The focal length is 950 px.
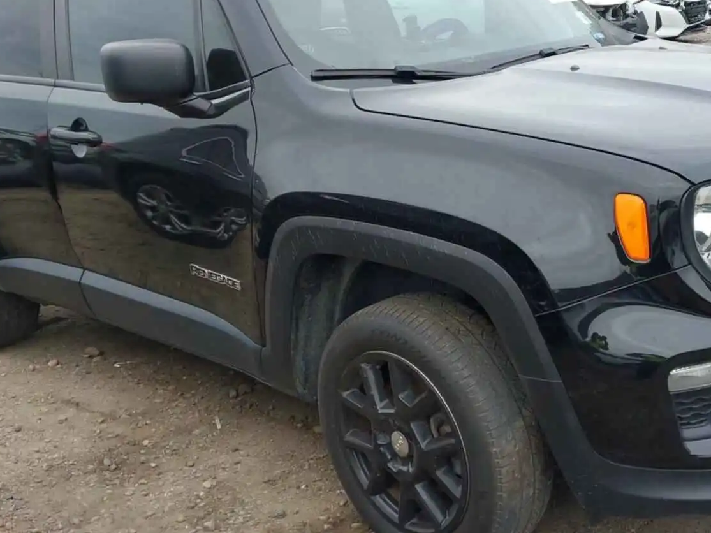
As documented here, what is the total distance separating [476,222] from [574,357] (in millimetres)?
402

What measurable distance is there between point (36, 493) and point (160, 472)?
0.44 meters

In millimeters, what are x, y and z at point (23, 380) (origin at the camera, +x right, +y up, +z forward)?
(-1523, -523, 4463)

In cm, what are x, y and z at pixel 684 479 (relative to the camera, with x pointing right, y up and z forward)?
(80, -52, 226)

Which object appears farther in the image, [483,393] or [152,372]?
[152,372]

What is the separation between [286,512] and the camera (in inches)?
126

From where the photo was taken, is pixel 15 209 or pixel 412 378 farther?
pixel 15 209

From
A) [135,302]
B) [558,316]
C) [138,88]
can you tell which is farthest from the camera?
[135,302]

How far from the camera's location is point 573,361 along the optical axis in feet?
7.26

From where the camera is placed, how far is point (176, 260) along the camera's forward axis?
128 inches

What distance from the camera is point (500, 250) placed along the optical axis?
2.27 m

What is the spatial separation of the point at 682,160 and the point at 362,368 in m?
1.07

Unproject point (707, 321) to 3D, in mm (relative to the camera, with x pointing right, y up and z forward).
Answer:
(804, -126, 2121)

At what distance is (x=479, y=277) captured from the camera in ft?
7.58

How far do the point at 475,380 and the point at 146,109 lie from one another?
4.98 ft

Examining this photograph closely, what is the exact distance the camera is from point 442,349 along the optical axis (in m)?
2.45

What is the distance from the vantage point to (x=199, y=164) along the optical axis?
9.95 feet

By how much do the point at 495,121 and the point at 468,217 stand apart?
0.28 m

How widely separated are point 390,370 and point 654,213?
89cm

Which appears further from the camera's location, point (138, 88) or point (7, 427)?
point (7, 427)

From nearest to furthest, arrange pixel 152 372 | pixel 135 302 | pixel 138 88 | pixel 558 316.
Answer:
pixel 558 316 → pixel 138 88 → pixel 135 302 → pixel 152 372

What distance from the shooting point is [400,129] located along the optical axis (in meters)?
2.52

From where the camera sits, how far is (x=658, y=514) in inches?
90.4
